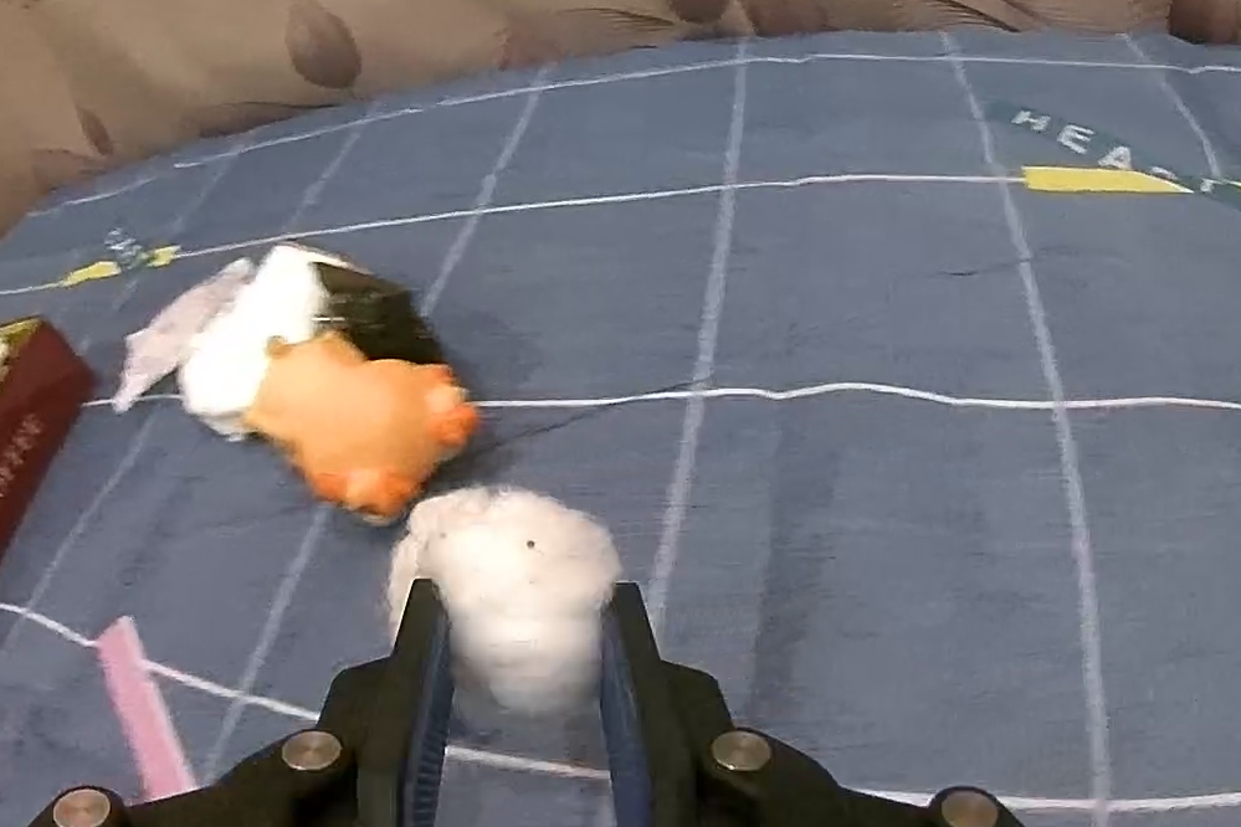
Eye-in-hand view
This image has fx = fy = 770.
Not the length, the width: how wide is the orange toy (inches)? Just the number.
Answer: 1.9
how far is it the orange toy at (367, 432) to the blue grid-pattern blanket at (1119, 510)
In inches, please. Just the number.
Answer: 9.0
